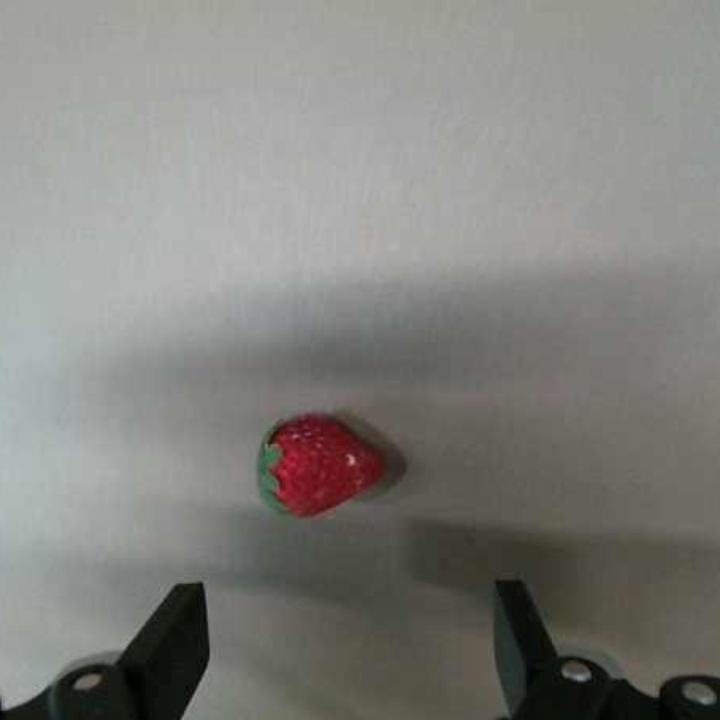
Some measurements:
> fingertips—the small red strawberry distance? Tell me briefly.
4.4 cm, roughly.
